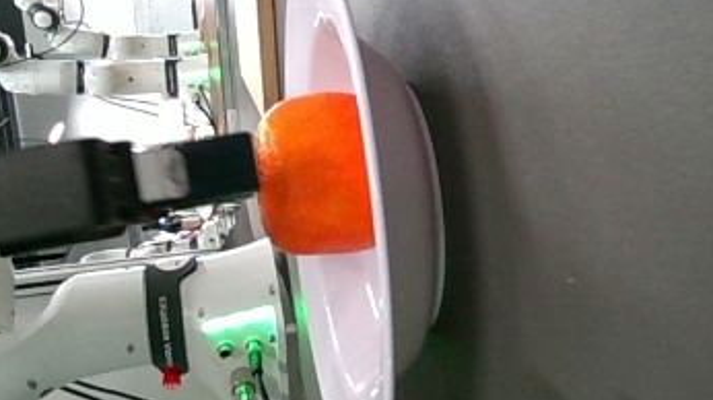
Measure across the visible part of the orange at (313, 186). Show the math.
Actual size ≈ 5.9 cm
Edges: (306, 96), (319, 255)
Apparent size = √((319 − 306)² + (255 − 96)²) = 160 px
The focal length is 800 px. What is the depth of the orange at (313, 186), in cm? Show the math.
Depth = focal length × actual size ÷ apparent size = 800 × 5.9 ÷ 160 = 29.5 cm
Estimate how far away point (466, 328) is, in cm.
27.0
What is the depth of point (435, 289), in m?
0.277
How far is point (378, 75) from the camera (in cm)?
25.9
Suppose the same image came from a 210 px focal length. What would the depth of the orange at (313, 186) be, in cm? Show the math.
Depth = focal length × actual size ÷ apparent size = 210 × 5.9 ÷ 160 = 7.7 cm
